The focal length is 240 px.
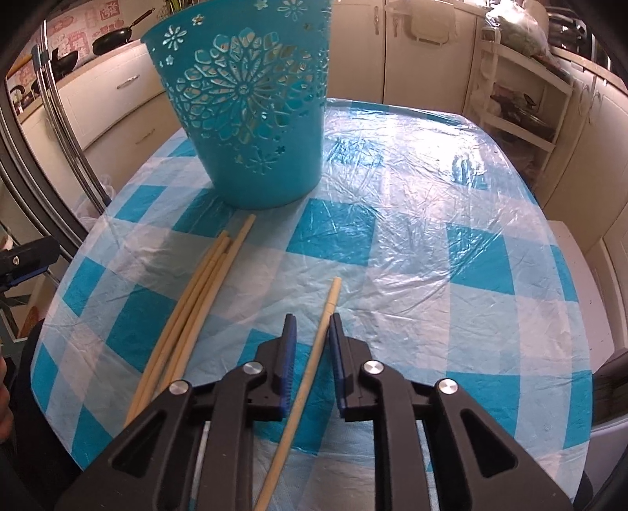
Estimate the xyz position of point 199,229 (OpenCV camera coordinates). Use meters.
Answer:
(-0.093, -0.027, 0.181)

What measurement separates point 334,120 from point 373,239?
0.665 feet

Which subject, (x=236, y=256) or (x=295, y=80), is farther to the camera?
(x=236, y=256)

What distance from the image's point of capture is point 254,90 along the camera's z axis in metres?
0.105

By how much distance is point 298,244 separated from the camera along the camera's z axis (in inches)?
6.48

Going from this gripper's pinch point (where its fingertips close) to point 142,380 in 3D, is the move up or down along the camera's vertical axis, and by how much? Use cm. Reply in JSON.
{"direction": "down", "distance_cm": 3.5}

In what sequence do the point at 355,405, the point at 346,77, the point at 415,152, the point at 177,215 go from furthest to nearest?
the point at 346,77
the point at 415,152
the point at 177,215
the point at 355,405

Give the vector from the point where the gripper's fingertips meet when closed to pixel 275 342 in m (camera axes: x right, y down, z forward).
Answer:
(-0.017, -0.004, -0.035)

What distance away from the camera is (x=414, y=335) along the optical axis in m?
0.121

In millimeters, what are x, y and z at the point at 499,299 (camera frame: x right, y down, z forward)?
(123, 24, 125)

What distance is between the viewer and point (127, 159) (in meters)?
0.836

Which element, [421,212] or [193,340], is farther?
[421,212]

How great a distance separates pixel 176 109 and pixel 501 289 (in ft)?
0.822

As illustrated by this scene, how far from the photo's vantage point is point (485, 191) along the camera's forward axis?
184mm

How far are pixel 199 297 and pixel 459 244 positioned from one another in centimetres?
18.3

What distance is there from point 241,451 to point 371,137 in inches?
11.34

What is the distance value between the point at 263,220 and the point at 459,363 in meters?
0.165

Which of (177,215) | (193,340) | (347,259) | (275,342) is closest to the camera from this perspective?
(275,342)

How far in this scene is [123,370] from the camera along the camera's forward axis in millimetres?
114

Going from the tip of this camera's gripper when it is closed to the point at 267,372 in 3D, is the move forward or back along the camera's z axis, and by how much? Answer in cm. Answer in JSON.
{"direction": "back", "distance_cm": 5.1}

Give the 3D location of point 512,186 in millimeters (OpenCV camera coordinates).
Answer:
(215, -83, 185)

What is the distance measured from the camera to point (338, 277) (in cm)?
14.8

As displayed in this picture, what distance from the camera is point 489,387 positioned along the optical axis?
0.095m

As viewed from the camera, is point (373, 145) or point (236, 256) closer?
point (236, 256)

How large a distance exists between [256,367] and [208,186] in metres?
0.197

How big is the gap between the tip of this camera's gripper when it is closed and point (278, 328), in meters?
0.021

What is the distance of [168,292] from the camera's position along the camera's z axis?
0.149 metres
